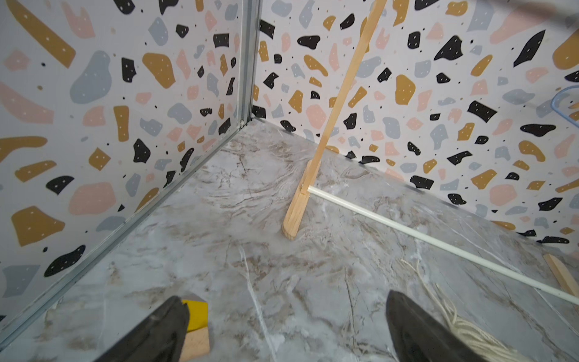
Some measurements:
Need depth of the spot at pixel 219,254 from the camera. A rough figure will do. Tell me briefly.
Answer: Estimated at 306 mm.
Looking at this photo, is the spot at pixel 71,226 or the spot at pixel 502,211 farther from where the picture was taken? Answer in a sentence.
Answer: The spot at pixel 502,211 is the more distant one.
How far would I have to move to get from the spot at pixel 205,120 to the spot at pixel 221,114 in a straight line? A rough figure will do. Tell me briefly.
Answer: Straight line: 57 mm.
